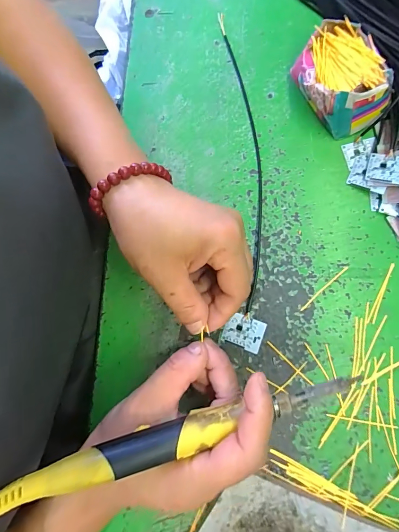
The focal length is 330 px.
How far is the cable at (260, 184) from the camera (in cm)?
29.4
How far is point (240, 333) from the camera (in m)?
0.265
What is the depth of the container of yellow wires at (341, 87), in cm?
28.2
